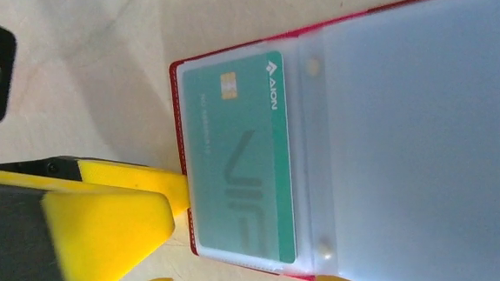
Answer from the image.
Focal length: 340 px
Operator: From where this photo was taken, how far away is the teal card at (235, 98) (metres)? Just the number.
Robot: 0.145
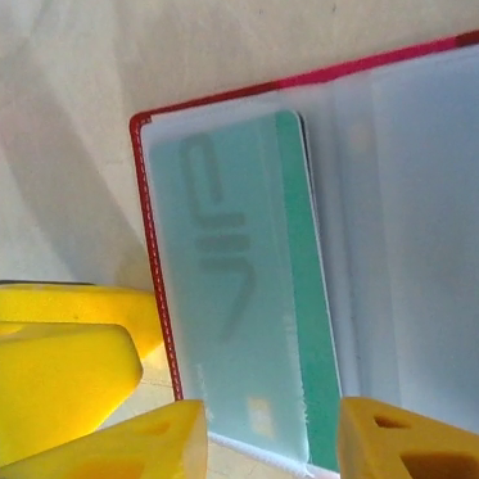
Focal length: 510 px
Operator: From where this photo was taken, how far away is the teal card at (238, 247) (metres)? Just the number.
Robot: 0.137
